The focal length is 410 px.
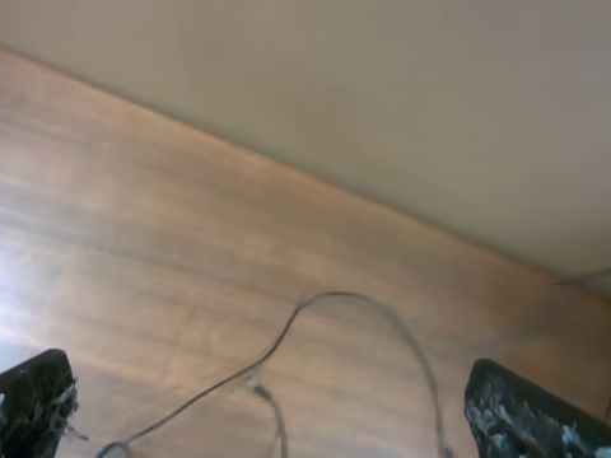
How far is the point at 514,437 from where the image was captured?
0.083 meters

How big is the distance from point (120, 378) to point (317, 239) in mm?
341

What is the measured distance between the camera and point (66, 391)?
9.0cm

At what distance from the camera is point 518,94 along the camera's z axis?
52.6 centimetres

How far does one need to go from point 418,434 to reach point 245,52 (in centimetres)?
56.9

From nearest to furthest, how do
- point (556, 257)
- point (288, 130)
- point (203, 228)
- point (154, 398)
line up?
point (154, 398) < point (203, 228) < point (288, 130) < point (556, 257)

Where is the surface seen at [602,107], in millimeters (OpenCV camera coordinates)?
(359, -148, 524)

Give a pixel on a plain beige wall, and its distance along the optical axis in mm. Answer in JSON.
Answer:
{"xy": [378, 88], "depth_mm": 546}

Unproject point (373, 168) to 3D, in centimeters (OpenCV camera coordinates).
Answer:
(10.8, -9.8, 67.8)

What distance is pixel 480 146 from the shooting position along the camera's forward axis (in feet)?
1.988

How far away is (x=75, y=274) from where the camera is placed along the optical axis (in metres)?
0.487

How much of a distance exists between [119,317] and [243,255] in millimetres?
187

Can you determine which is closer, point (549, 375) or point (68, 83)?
point (68, 83)

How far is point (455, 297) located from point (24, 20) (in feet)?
2.536

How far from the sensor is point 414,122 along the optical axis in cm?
58.5

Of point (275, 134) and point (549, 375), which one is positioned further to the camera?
point (549, 375)

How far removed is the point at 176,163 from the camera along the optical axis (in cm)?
61.1

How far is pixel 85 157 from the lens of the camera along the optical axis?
556mm
